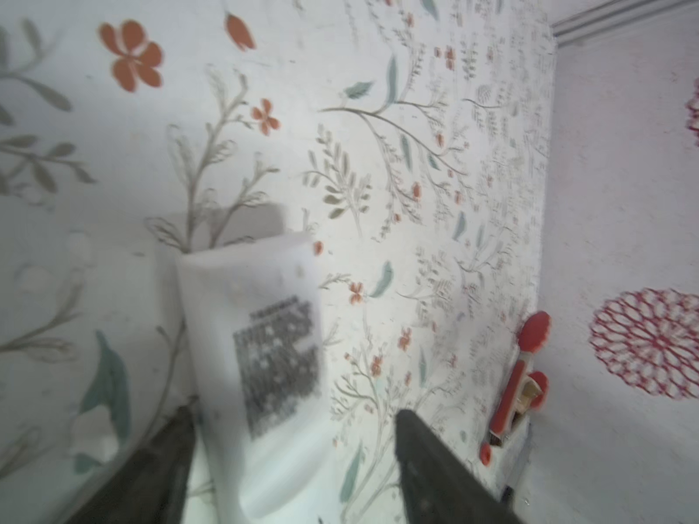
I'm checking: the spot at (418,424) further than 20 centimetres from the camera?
No
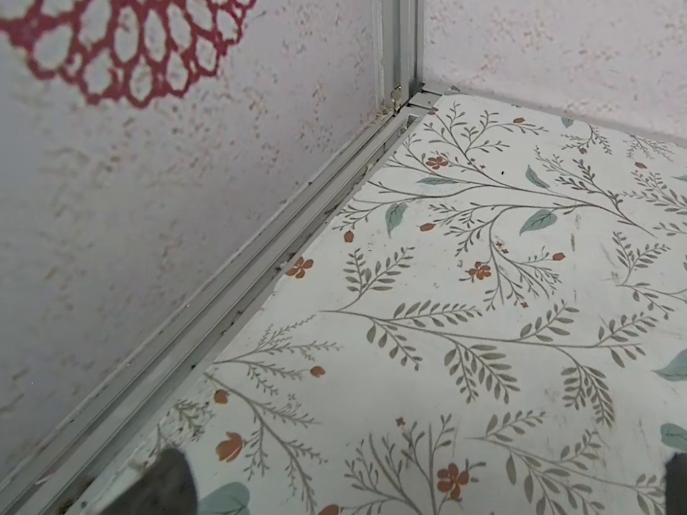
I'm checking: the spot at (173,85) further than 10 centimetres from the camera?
Yes
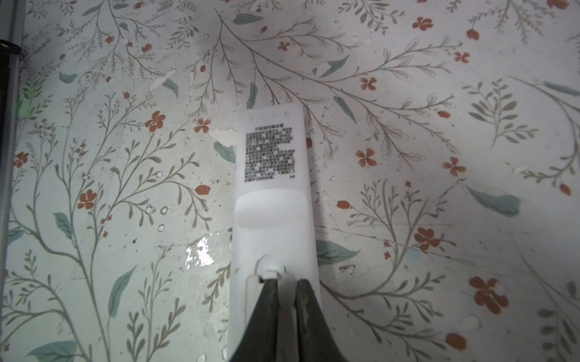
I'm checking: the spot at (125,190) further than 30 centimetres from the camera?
No
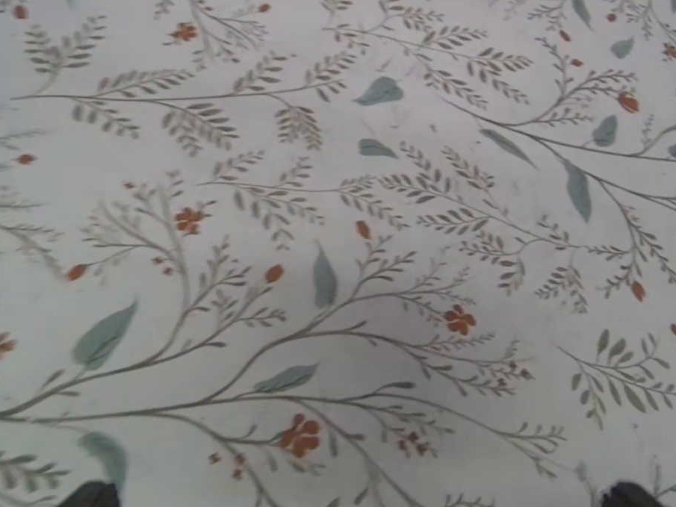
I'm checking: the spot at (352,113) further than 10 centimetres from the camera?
Yes
